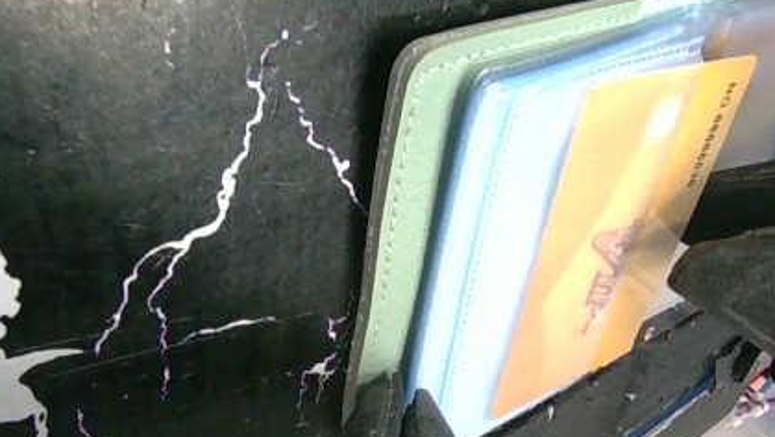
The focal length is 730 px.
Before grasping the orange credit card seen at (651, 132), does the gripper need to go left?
no
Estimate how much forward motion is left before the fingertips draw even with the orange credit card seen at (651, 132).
roughly 39 millimeters
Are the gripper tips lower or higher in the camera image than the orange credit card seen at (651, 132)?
lower
